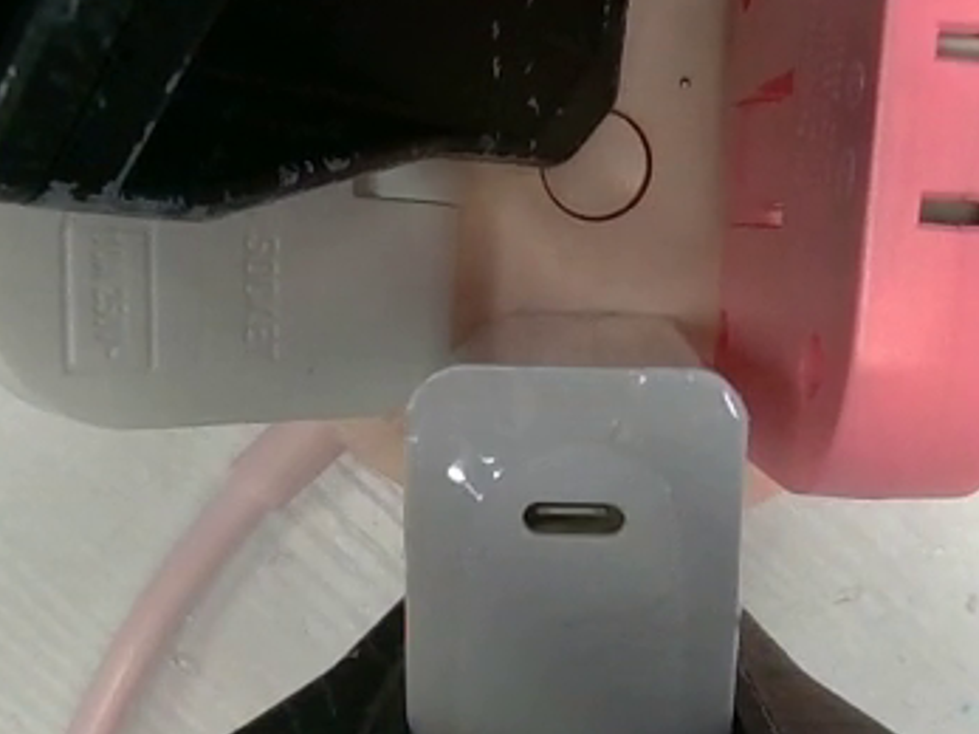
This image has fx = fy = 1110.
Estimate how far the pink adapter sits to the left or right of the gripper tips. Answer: 2.7 cm to the right
